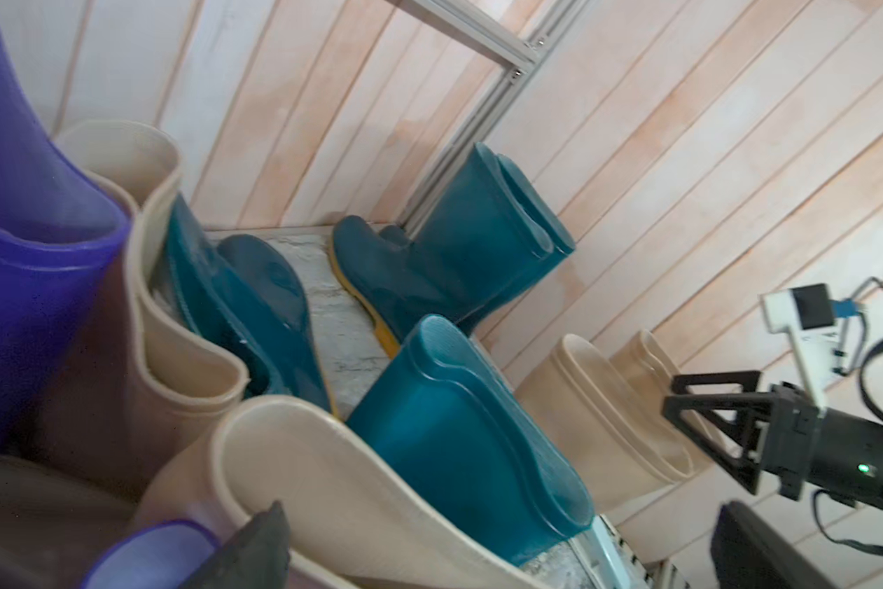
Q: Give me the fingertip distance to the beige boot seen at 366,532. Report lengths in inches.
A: 4.1
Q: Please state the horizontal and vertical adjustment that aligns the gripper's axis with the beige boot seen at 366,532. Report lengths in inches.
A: 2.0 to the left, 3.0 down
